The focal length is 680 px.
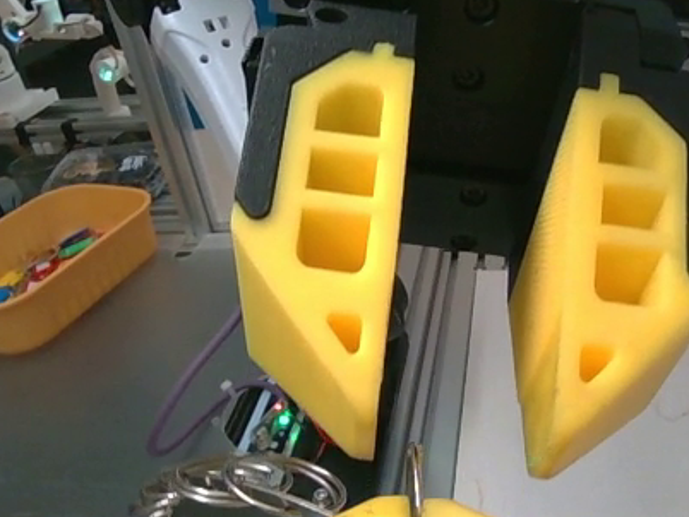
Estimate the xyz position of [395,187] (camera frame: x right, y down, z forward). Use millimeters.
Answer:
(8, -11, 105)

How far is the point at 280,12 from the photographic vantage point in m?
0.141

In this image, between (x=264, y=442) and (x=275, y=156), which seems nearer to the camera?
(x=275, y=156)

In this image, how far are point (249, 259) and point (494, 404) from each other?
1.495 ft

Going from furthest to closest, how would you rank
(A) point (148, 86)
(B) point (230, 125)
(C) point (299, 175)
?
(A) point (148, 86) → (B) point (230, 125) → (C) point (299, 175)

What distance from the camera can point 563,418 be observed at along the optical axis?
9.1 centimetres

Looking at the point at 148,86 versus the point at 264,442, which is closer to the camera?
the point at 264,442

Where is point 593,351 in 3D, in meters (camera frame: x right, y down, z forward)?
(0.037, 0.014, 0.095)

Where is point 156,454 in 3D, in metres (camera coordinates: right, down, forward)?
(-0.145, 0.153, 0.533)

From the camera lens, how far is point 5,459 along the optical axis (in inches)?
22.09

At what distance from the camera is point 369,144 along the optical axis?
10.8cm

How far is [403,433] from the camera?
51.0 centimetres

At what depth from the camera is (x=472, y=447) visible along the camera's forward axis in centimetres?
48.9

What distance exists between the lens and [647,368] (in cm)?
9.4

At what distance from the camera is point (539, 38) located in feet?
0.423

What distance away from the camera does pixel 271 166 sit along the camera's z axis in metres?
0.106

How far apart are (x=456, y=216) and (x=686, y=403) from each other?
41.8 centimetres

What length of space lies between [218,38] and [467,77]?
337 millimetres

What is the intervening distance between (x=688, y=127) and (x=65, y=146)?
126.1 centimetres

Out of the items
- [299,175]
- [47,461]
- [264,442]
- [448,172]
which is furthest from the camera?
[47,461]

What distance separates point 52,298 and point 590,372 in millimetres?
659

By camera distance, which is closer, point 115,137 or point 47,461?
point 47,461

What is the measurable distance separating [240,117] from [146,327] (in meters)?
0.323
